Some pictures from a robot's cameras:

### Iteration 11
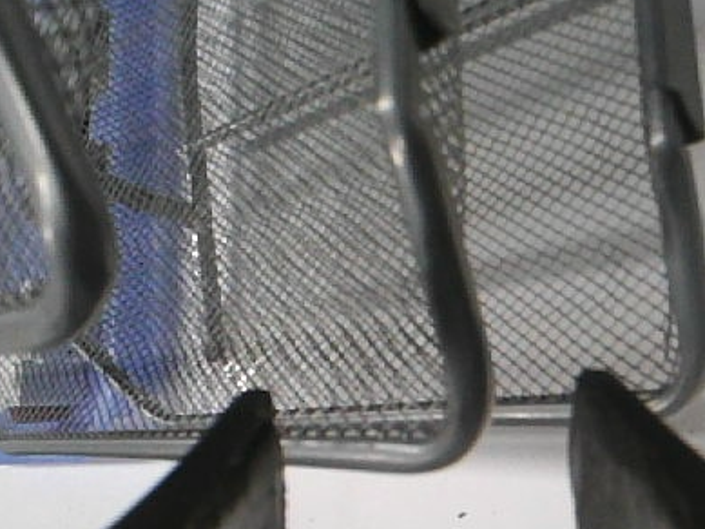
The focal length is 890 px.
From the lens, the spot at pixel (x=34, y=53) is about 9cm away.

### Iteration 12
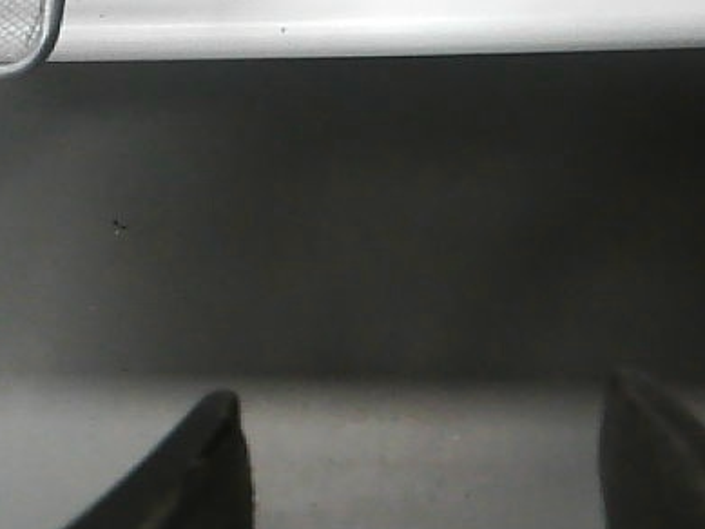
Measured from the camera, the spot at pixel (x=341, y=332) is 113cm away.
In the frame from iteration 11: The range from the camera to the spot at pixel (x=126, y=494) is 44cm.
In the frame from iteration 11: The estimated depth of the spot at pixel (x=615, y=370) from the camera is 24cm.
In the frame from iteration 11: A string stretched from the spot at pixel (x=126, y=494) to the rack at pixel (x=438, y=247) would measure 37cm.
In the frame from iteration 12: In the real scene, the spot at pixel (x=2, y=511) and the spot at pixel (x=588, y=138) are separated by 86cm, point to point.
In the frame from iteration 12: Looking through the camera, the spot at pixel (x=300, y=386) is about 112cm away.
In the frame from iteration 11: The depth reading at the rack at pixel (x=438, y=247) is 11cm.
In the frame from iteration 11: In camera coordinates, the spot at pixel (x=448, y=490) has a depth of 28cm.
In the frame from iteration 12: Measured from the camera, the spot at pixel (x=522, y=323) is 109cm away.
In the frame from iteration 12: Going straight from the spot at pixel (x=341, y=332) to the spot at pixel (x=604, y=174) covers 39cm.
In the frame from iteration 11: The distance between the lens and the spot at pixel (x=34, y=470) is 53cm.
